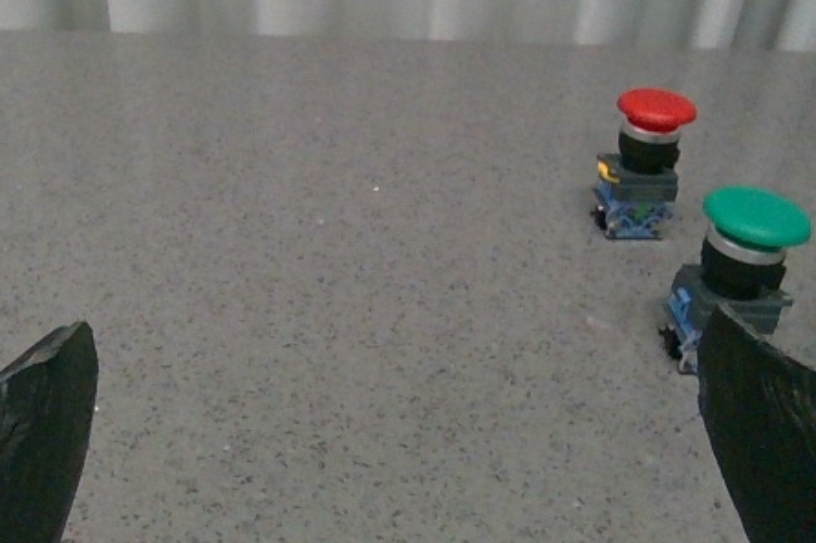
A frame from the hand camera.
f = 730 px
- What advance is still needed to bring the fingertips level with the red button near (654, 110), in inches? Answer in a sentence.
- Only counting the approach direction, the red button near (654, 110) is forward of the fingertip plane by 10.0in.
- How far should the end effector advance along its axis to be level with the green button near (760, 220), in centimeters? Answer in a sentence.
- In the gripper's forward direction, the gap from the tips to the green button near (760, 220) measures 15.4cm.
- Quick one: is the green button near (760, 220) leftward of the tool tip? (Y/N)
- N
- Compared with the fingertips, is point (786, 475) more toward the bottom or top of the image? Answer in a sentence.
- Point (786, 475) is nearer the bottom of the image than the fingertips.
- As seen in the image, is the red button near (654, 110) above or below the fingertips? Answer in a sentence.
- The red button near (654, 110) appears above the fingertips in the image.
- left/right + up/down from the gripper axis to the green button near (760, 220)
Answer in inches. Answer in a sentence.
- The in-plane displacement from the gripper axis to the green button near (760, 220) amounts to 6.3in right and 3.1in down.
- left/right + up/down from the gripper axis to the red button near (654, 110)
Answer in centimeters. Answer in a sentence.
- In the gripper's own frame, pointing the fingers straight at the red button near (654, 110) calls for a shift of 15.9cm right and 7.9cm down.
